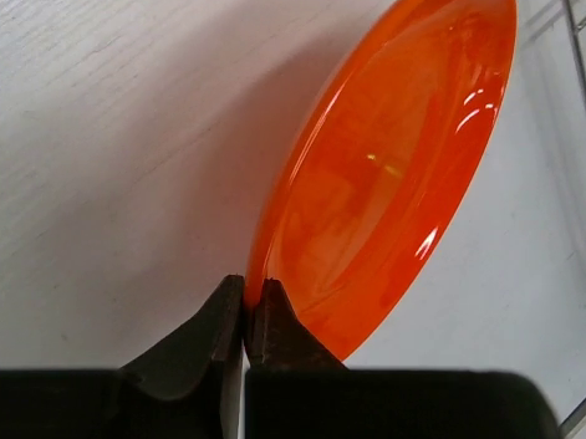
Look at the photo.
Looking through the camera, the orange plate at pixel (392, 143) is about 7 in away.
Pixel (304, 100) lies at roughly 8 in from the camera.
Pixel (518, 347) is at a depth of 14 in.
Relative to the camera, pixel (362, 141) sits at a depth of 7 in.
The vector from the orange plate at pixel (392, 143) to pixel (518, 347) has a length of 9 in.
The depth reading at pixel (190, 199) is 8 in.
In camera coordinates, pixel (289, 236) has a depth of 6 in.
